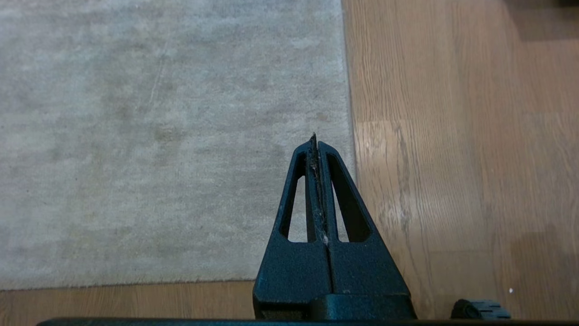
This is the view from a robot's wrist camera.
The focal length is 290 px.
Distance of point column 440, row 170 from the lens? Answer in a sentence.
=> Point column 440, row 170 appears at a camera distance of 26.1 in.
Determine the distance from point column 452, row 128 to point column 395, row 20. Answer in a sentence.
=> The distance from point column 452, row 128 to point column 395, row 20 is 12.1 in.
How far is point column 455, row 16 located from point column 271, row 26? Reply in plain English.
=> Straight-line distance, point column 455, row 16 to point column 271, row 26: 18.4 in.
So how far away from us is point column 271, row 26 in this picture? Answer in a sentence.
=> Along the camera's viewing axis, point column 271, row 26 is 29.0 in out.
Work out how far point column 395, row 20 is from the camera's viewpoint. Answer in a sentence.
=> Measured from the camera, point column 395, row 20 is 29.0 in away.
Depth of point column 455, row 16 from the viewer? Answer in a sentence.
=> From where the picture was taken, point column 455, row 16 is about 28.9 in away.
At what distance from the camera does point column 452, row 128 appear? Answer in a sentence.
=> From the lens, point column 452, row 128 is about 26.7 in away.
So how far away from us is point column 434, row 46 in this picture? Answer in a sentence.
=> The depth of point column 434, row 46 is 28.3 in.
